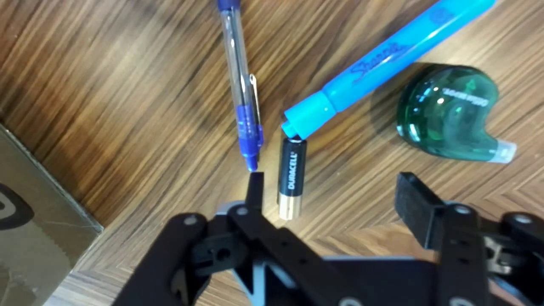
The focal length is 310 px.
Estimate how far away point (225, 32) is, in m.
0.161
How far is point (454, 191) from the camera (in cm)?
21.2
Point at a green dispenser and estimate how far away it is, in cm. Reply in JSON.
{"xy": [446, 113], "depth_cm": 16.8}
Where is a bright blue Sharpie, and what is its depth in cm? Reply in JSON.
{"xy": [378, 70], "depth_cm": 16.0}
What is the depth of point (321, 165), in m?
0.198
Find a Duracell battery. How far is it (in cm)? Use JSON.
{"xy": [292, 174], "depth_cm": 18.2}
